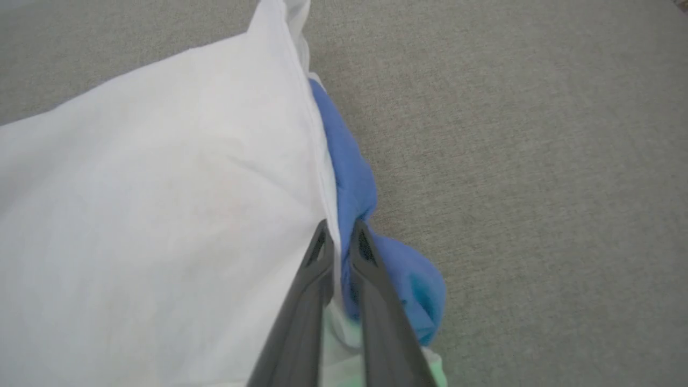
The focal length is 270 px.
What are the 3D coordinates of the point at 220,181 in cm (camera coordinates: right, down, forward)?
(-6.5, -0.6, 14.1)

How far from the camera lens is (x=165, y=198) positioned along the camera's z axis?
14.1 centimetres

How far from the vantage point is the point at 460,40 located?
0.167 m

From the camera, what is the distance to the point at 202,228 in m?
0.135

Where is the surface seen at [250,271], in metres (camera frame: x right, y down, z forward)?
(-0.045, 0.039, 0.130)

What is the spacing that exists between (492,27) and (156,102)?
21.8 centimetres

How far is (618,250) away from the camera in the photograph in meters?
0.127

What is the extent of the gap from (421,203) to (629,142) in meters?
0.128

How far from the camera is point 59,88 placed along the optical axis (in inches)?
6.53

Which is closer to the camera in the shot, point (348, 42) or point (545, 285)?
point (545, 285)

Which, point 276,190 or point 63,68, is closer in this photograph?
point 276,190

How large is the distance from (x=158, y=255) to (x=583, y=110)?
248mm

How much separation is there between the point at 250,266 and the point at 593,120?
0.675 feet

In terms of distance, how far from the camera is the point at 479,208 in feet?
0.436

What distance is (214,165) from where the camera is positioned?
14.3 cm

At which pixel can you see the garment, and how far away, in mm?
(161, 188), 142 mm

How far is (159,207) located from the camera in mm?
140

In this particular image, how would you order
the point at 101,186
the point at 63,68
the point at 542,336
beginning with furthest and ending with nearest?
1. the point at 63,68
2. the point at 101,186
3. the point at 542,336
